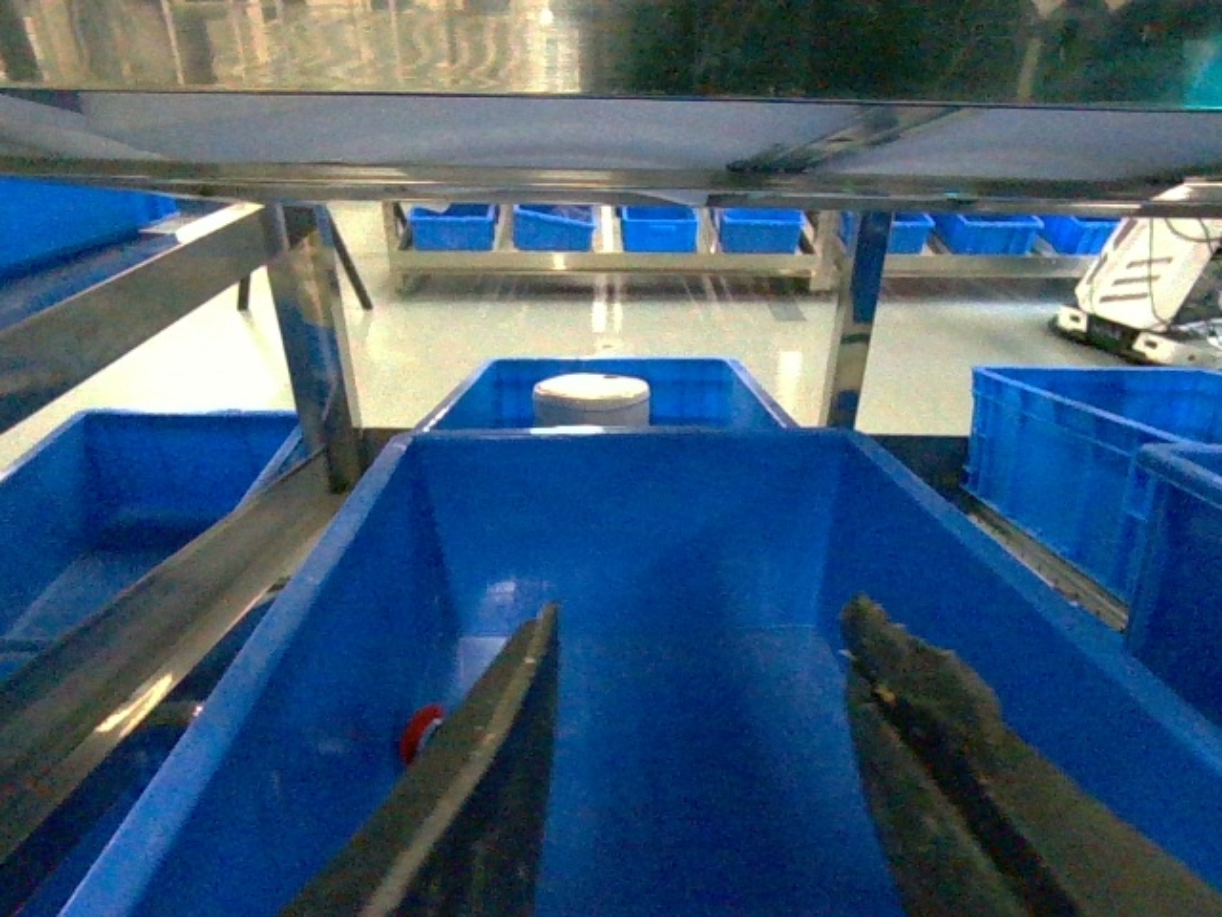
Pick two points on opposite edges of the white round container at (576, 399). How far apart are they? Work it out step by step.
Physical size ≈ 13.8 cm
Opposite edges: (533, 399), (648, 399)
Size in the image = 648 − 533 = 115 px
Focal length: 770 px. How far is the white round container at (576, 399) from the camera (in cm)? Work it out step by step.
Distance = focal length × physical size ÷ size in the image = 770 × 13.8 ÷ 115 = 92.4 cm
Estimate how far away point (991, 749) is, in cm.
7.2
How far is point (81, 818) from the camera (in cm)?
49.4
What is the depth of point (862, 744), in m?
0.092
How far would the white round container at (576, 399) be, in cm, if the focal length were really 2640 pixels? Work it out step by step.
Distance = focal length × physical size ÷ size in the image = 2640 × 13.8 ÷ 115 = 316.8 cm
